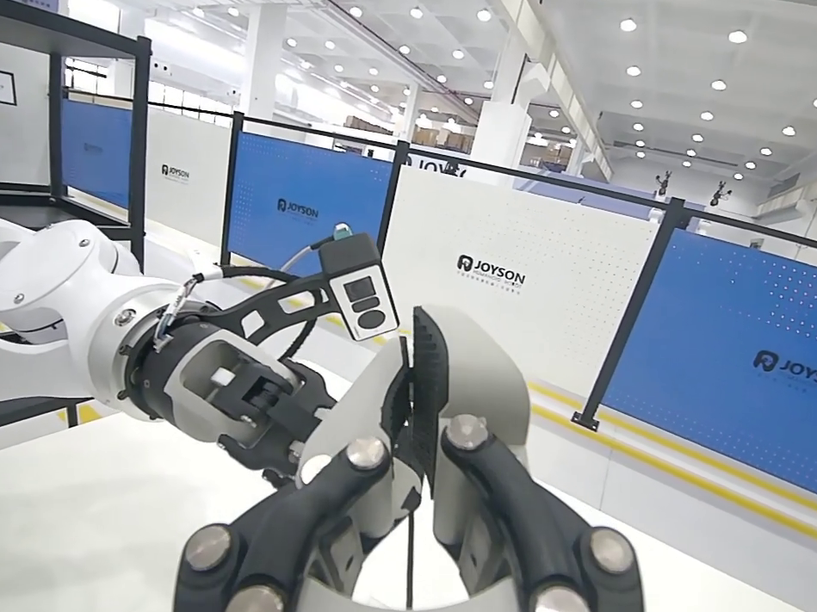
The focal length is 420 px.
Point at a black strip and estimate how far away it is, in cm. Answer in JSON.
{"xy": [677, 217], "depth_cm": 166.4}
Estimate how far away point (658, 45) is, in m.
4.48
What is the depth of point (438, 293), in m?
2.20
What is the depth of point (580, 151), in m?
6.32
